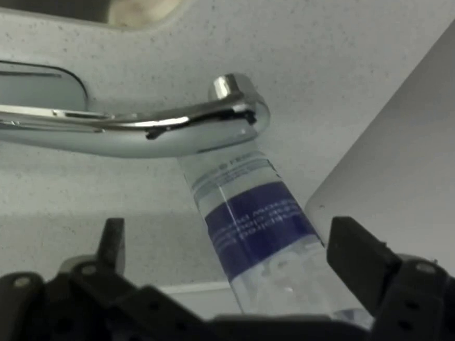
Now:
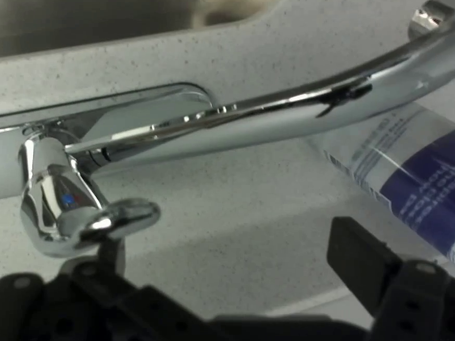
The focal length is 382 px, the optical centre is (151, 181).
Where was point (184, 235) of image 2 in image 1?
[44, 207]
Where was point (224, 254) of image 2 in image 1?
[75, 233]
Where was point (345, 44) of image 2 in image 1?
hidden
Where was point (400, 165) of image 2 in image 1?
[226, 200]
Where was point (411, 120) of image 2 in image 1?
[252, 164]
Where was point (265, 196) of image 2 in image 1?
[130, 191]
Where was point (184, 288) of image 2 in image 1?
[23, 256]
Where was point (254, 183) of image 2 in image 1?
[121, 177]
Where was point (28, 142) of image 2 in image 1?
out of view
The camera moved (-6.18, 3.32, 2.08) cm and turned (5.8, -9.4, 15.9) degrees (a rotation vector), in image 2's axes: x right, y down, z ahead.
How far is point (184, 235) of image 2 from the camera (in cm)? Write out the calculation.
Same point in image 1: (44, 207)
Lens distortion: small
Corrected for the turn = (44, 207) rotated by (-5.8, 9.4, -15.9) degrees = (124, 264)
Shift in x = 124 - 184 = -60 px
Pixels from centre = 124 - 151 = -27 px
Depth = (focal length · move right - pixels from centre · move ahead) / shift = (382 · (-6.18) - (-27) · 2.08) / (-60) = (-2360.76 - (-56.16)) / (-60) = -2304.6 / (-60) = 38.4 cm
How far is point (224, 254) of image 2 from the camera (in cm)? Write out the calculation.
Same point in image 1: (75, 233)
Lens distortion: small
Corrected for the turn = (75, 233) rotated by (-5.8, 9.4, -15.9) degrees = (159, 282)
Shift in x = 159 - 224 = -65 px
Pixels from centre = 159 - 151 = 8 px
Depth = (focal length · move right - pixels from centre · move ahead) / shift = (382 · (-6.18) - 8 · 2.08) / (-65) = (-2360.76 - 16.64) / (-65) = -2377.4 / (-65) = 36.6 cm
